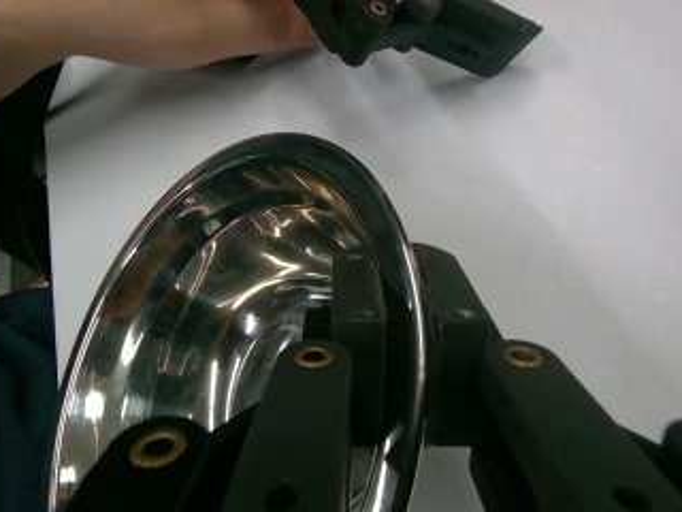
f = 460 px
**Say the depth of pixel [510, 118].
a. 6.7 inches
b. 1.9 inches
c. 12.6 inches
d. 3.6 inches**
a

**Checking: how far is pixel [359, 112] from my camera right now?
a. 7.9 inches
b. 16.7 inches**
a

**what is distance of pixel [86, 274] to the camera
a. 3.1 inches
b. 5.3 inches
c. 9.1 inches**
c

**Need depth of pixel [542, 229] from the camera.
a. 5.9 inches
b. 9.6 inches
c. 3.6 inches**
a

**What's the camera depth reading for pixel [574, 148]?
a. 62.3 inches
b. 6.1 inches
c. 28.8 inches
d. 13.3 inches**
b

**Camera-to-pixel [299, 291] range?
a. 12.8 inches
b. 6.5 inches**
b

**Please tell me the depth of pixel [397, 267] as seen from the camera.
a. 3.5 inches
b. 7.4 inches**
a

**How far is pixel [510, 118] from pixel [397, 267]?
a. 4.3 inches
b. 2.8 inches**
a

